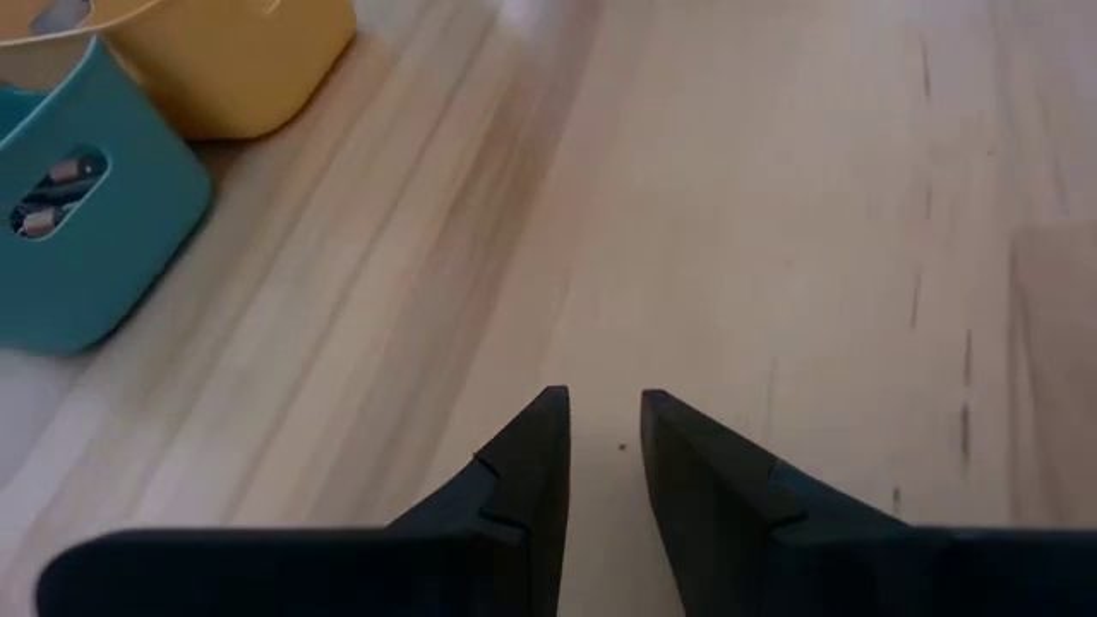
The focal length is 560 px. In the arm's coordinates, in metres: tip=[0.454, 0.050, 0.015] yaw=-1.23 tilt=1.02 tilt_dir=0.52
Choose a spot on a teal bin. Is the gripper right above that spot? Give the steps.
Teal bin: pixel (81, 271)
Going straight down, the gripper lands at: (613, 432)
Error right in the picture: about -0.162 m
Error up in the picture: about 0.065 m
Picture right, in the arm's axes = (cos(yaw), sin(yaw)) = (cos(-1.23), sin(-1.23)) = (0.334, -0.942)
Picture up, in the arm's axes = (-sin(yaw), cos(yaw)) = (0.942, 0.334)
Move = error right * picture right + error up * picture up = -0.162 * (0.334, -0.942) + 0.065 * (0.942, 0.334) = (0.007, 0.174) m
Target = tip + move = (0.454, 0.050) + (0.007, 0.174) = (0.461, 0.224) m
Distance to move = sqrt(0.007^2 + 0.174^2) = 0.174 m
Lined up (within 0.02 m)? 0.174 >= 0.02, so no
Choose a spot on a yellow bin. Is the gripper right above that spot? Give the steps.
Yellow bin: pixel (230, 59)
Going straight down, the gripper lands at: (613, 432)
Error right in the picture: about -0.124 m
Error up in the picture: about 0.146 m
Picture right, in the arm's axes = (cos(yaw), sin(yaw)) = (cos(-1.23), sin(-1.23)) = (0.334, -0.942)
Picture up, in the arm's axes = (-sin(yaw), cos(yaw)) = (0.942, 0.334)
Move = error right * picture right + error up * picture up = -0.124 * (0.334, -0.942) + 0.146 * (0.942, 0.334) = (0.096, 0.166) m
Target = tip + move = (0.454, 0.050) + (0.096, 0.166) = (0.550, 0.216) m
Distance to move = sqrt(0.096^2 + 0.166^2) = 0.192 m
Lined up (within 0.02 m)? 0.192 >= 0.02, so no
